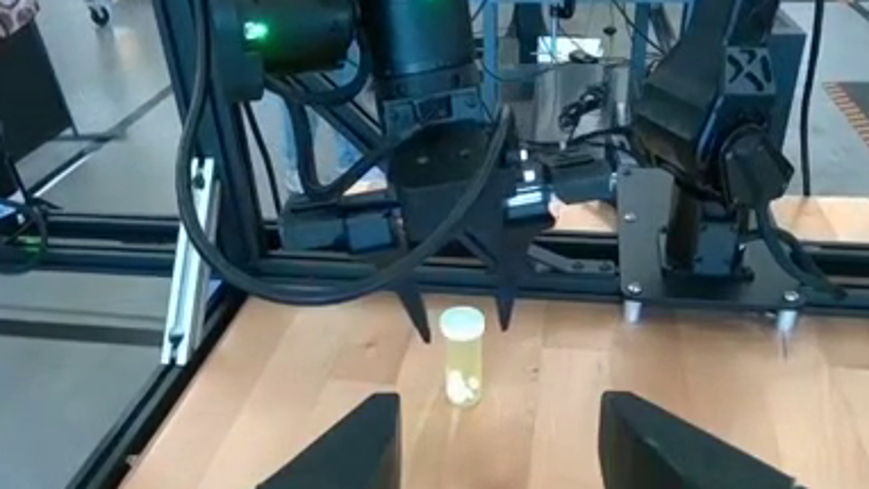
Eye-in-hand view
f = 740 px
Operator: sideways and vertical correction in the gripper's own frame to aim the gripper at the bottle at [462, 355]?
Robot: In the gripper's own frame, pointing the fingers straight at the bottle at [462, 355] calls for a shift of 1 millimeter right and 137 millimeters down.
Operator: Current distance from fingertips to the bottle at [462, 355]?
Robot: The fingertips are 345 millimeters from the bottle at [462, 355].
